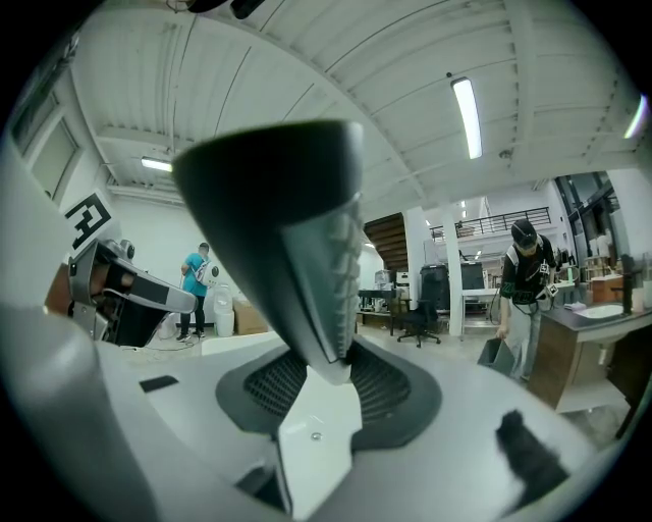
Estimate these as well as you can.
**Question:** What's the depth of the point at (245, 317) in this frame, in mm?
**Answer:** around 2571 mm

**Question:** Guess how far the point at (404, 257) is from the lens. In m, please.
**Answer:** around 4.79 m

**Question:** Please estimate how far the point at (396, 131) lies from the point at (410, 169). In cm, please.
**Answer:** around 93 cm

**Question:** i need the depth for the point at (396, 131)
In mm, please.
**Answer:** around 1592 mm

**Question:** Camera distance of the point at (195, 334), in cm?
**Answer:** around 209 cm

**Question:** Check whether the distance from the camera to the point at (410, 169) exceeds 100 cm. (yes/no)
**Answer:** yes

